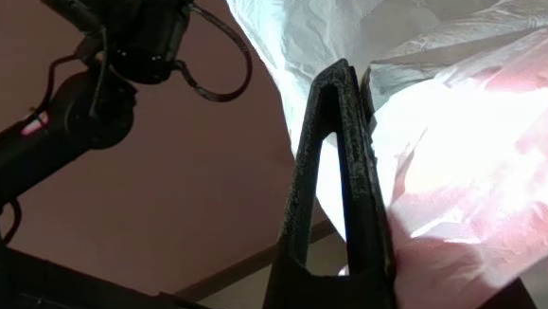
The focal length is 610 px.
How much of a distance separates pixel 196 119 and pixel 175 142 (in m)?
0.05

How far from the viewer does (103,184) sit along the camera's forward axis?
0.90 metres

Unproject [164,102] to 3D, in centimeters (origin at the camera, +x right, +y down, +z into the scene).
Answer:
(-17.0, -8.2, 95.1)

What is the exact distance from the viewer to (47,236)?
85.1cm

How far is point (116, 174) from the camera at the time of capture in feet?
2.98

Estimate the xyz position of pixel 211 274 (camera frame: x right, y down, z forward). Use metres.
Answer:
(-0.100, 0.187, 0.997)

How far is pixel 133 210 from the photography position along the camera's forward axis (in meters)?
0.92

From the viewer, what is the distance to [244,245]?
103.6 centimetres

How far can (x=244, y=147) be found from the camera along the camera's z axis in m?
1.04

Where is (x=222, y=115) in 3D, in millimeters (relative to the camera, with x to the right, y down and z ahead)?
(-85, -67, 1011)

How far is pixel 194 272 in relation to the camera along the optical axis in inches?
38.54

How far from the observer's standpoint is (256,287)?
1.04 meters

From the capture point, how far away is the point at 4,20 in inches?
32.42
